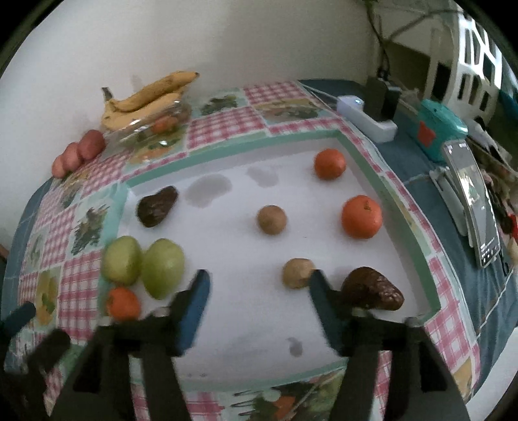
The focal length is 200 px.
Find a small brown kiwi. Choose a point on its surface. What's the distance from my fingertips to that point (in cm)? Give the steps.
Where the fingertips would meet: at (259, 277), depth ≈ 12.9 cm
Small brown kiwi: at (272, 220), depth ≈ 17.1 cm
Forward = object depth - fingertip depth = 17.1 - 12.9 = 4.2 cm
Right of the fingertips ≈ 1.1 cm
Down from the fingertips ≈ -3.9 cm
Distance = sqrt(forward^2 + right^2 + down^2) = sqrt(4.2^2 + 1.1^2 + (-3.9)^2) = 5.8 cm
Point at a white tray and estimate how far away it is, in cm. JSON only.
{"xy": [256, 322], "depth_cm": 14.5}
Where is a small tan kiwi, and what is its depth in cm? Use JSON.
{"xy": [297, 271], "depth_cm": 14.4}
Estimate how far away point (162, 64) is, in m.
0.319
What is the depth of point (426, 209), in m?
0.179
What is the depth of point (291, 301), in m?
0.150
